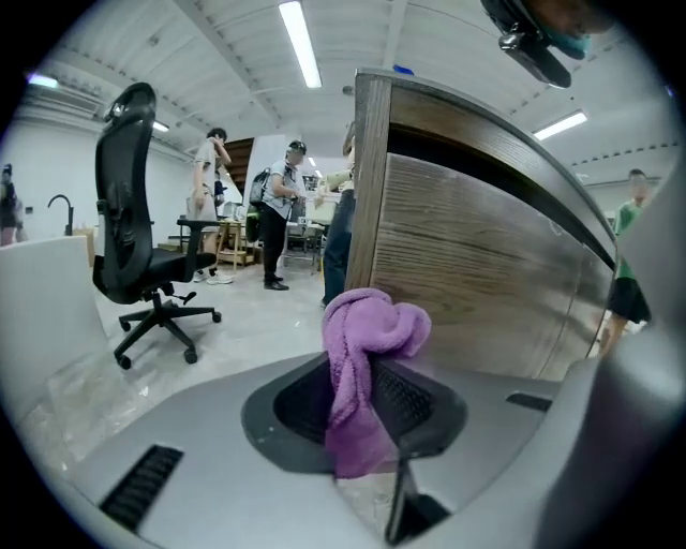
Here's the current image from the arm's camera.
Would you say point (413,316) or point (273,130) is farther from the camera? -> Point (273,130), by depth.
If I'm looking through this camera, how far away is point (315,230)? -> The depth is 248 cm.
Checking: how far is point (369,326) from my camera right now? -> Close to 9 cm.
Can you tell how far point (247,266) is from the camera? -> It's 245 cm away.
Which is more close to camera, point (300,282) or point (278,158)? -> The closer one is point (300,282).
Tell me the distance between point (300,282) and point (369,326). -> I'd say 200 cm.
